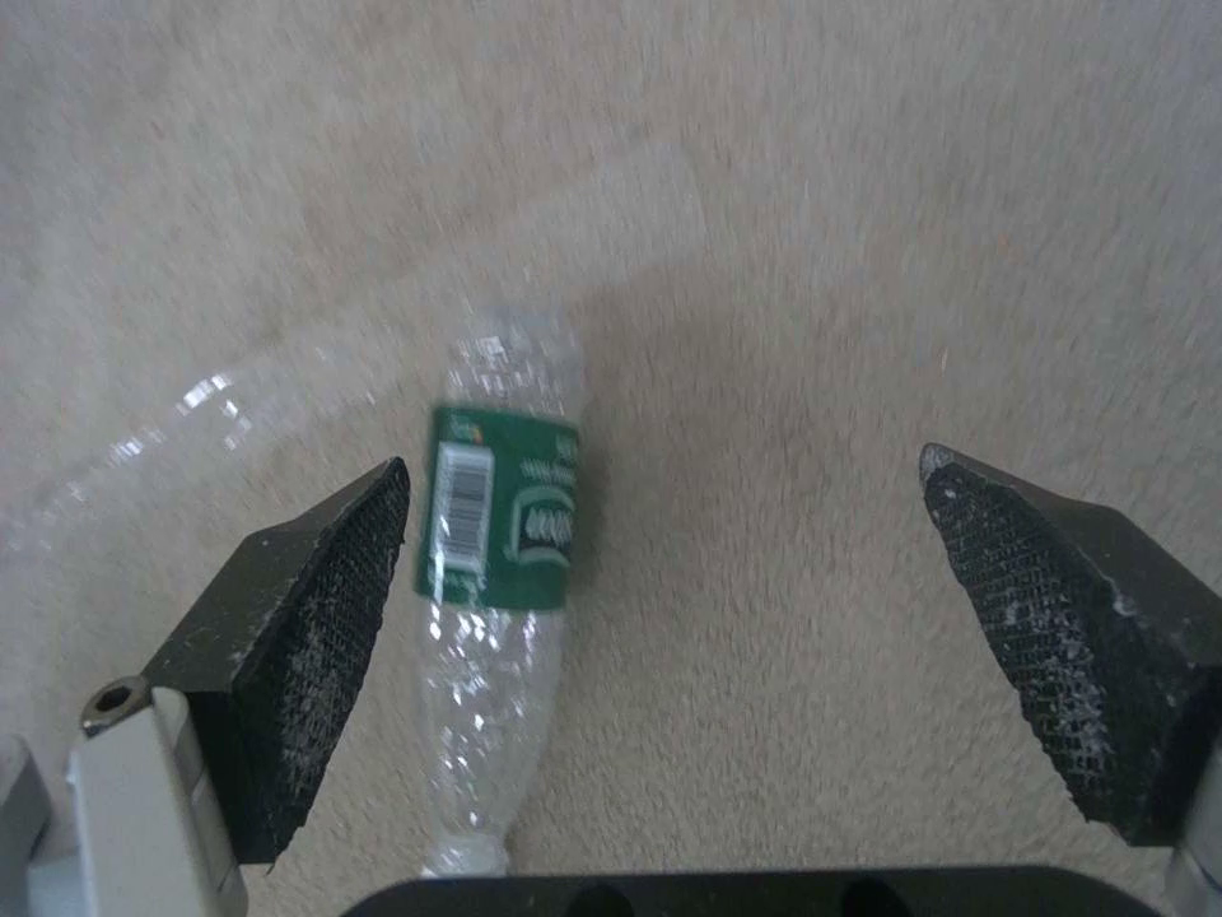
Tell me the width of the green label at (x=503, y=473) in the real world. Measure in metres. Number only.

0.051

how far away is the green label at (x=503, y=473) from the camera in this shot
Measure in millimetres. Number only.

216

